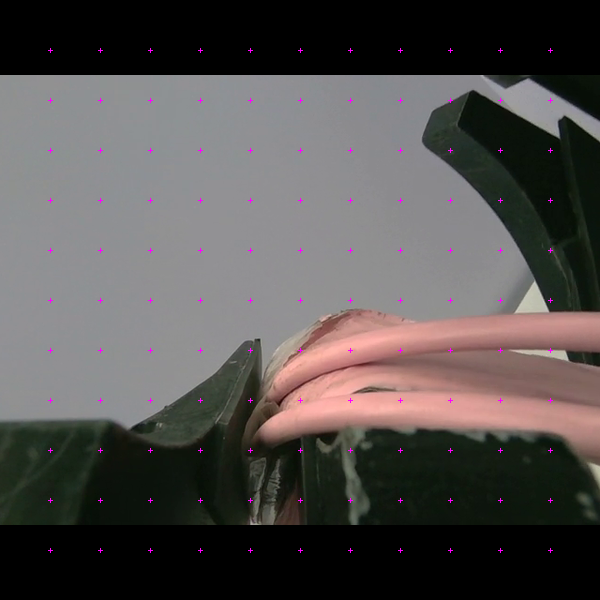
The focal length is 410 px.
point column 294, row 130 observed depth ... 25.4 inches
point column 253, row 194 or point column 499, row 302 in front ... point column 253, row 194
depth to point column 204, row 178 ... 23.7 inches
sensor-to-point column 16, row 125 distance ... 20.4 inches
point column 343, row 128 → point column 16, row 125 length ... 18.5 inches
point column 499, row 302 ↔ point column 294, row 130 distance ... 19.7 inches
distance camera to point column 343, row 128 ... 26.5 inches
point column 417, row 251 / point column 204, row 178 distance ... 15.2 inches
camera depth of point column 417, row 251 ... 28.9 inches
